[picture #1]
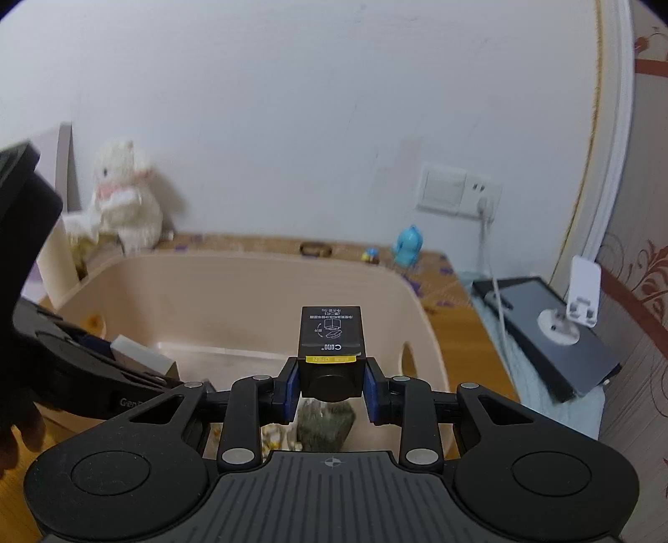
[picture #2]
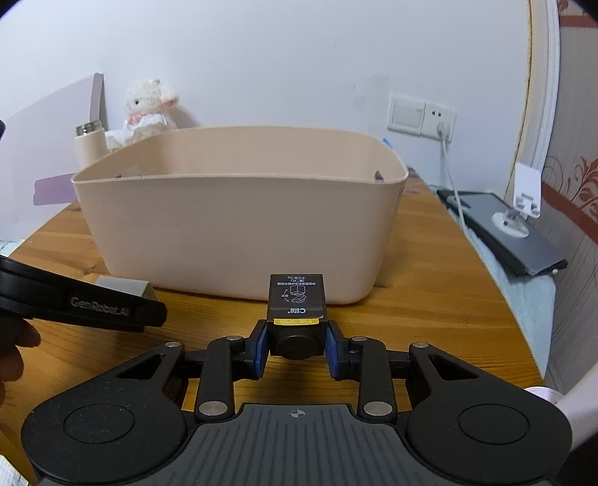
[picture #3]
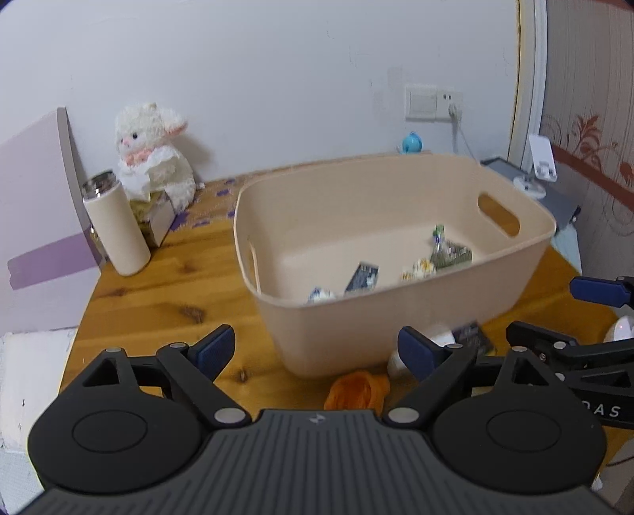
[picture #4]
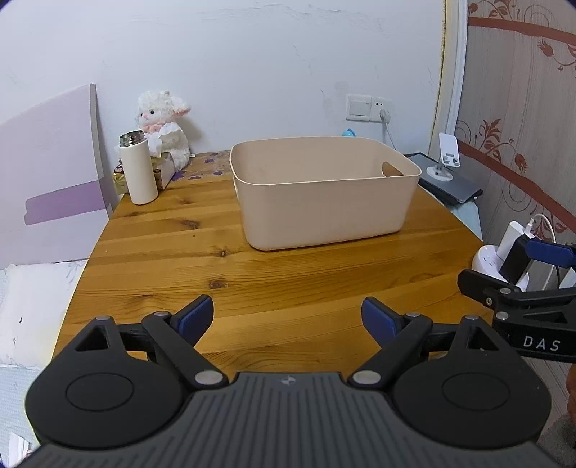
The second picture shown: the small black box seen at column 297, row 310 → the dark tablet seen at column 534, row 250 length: 57.0 cm.
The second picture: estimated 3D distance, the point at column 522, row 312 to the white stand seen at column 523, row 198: 22.6 cm.
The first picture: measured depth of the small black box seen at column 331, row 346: 13.4 cm.
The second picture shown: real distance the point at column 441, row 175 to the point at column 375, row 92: 27.7 cm.
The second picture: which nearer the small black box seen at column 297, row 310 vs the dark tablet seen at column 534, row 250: The small black box.
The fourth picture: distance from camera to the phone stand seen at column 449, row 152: 71.8 cm.
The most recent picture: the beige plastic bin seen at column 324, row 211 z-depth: 36.6 cm.
